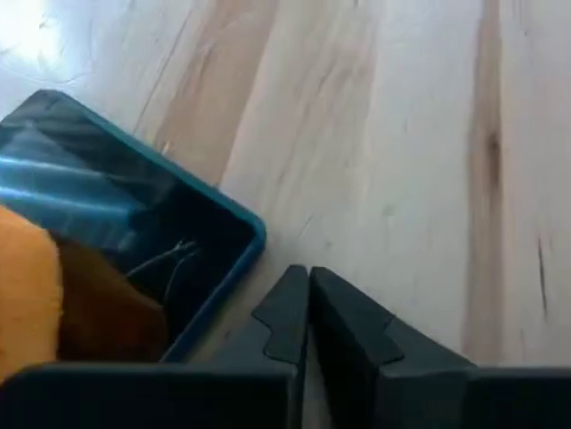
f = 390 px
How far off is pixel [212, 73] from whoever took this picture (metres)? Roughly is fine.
0.13
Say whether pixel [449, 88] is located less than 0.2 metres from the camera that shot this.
Yes
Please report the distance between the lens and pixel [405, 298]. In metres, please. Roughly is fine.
0.09
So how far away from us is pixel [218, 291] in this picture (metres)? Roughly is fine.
0.09
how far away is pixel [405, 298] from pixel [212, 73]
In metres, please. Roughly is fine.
0.09
